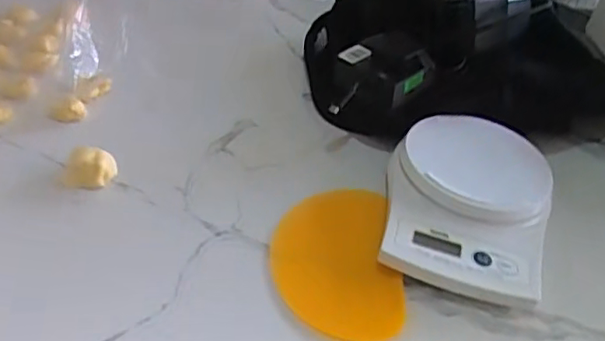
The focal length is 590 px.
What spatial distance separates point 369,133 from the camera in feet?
1.932

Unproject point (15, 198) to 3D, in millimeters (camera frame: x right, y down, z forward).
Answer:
(-237, 23, 490)

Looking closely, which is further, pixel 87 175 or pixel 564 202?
pixel 564 202

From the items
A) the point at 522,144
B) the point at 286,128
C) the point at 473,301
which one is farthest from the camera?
the point at 286,128

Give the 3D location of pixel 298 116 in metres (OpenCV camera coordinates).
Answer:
(-0.004, -0.056, 0.620)

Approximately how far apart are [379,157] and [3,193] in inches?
13.04

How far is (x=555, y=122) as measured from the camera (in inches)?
24.53

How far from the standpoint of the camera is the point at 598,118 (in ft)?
2.107

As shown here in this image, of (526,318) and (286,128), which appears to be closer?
(526,318)

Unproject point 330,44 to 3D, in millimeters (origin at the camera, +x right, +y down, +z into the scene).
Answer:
(36, -161, 764)

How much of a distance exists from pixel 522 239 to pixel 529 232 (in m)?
0.013

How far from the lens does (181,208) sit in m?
0.489

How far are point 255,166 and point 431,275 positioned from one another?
18.8cm

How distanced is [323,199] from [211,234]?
4.04 inches

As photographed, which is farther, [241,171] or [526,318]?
[241,171]

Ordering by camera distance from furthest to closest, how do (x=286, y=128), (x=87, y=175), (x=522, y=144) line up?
(x=286, y=128), (x=522, y=144), (x=87, y=175)

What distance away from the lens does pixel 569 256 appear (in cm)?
49.8

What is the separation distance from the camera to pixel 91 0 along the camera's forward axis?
0.669 meters

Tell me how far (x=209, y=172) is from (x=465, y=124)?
0.242 m

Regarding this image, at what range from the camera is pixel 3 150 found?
1.705ft

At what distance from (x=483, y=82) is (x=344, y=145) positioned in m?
0.157

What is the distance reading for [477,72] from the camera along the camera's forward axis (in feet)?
1.983

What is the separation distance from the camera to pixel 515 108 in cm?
60.3
